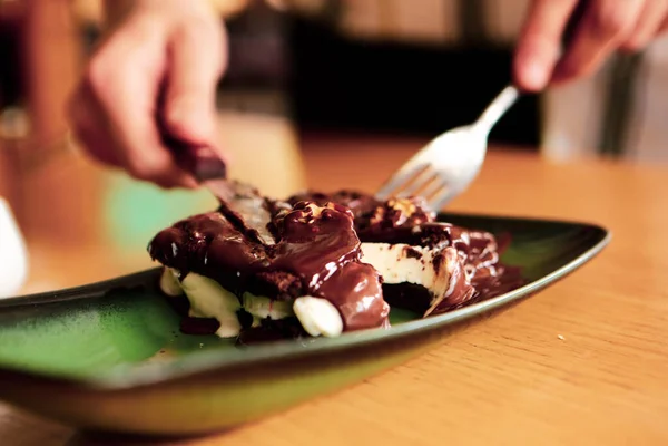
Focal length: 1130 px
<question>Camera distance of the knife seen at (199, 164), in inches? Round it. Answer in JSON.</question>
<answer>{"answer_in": 18}</answer>
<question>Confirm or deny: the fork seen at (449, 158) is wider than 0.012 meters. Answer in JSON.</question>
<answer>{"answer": true}</answer>
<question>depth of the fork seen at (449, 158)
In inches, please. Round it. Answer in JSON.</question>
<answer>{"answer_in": 18}</answer>
